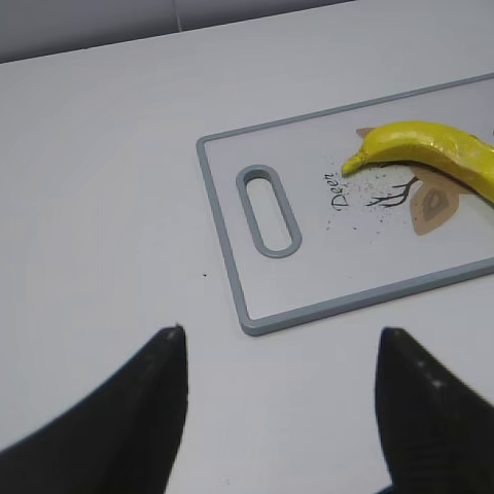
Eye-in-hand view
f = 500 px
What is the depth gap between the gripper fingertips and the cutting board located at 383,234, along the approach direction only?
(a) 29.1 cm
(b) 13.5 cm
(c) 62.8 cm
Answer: (a) 29.1 cm
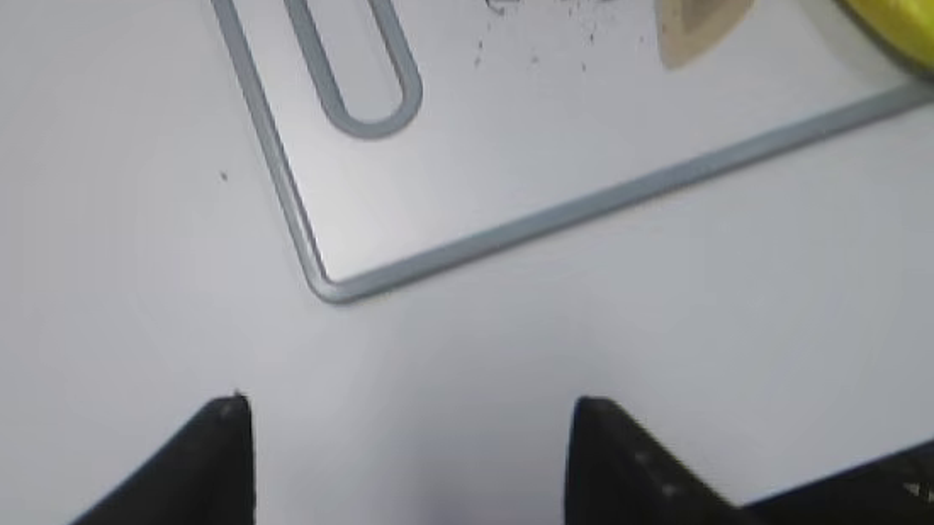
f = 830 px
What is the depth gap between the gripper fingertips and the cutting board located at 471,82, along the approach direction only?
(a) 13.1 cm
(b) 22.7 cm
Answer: (b) 22.7 cm
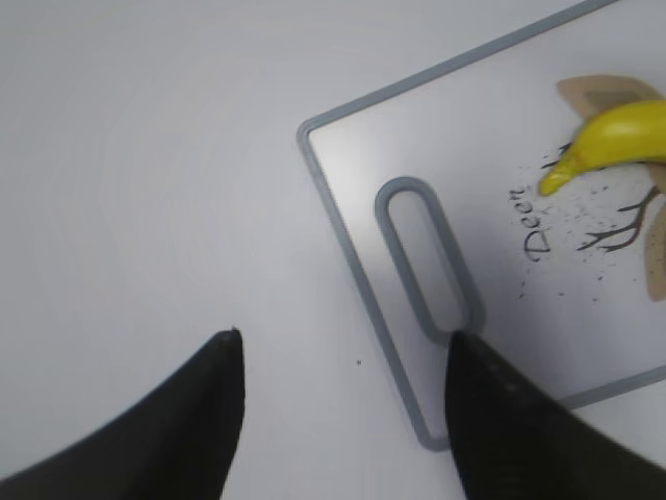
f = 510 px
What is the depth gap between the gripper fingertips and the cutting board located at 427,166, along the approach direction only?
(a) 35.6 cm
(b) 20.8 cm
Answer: (b) 20.8 cm
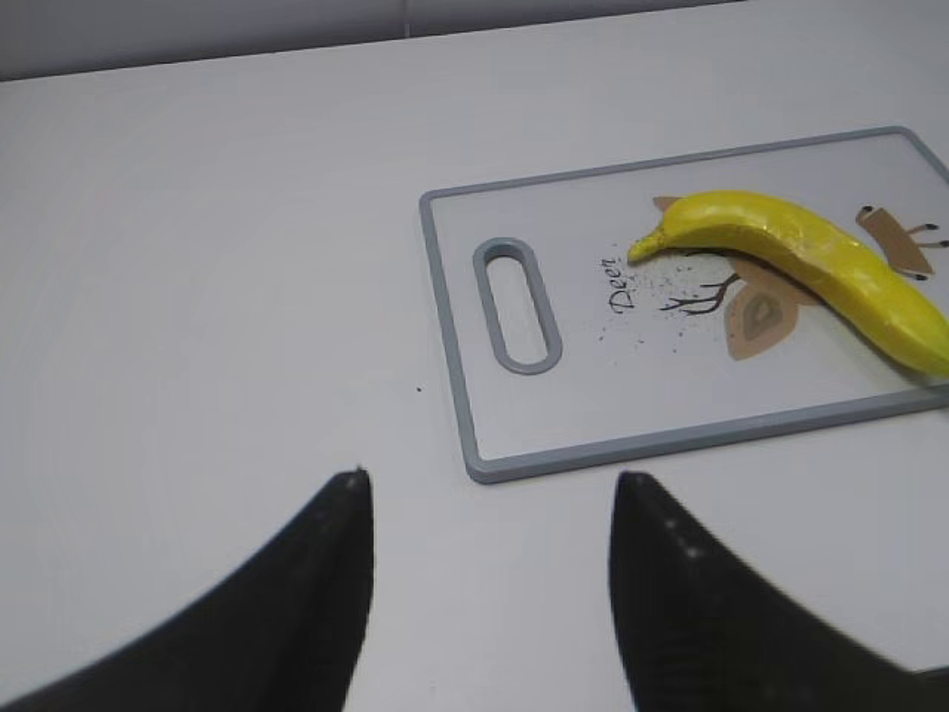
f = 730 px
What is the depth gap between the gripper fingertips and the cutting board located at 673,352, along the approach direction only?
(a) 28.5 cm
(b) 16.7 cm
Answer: (a) 28.5 cm
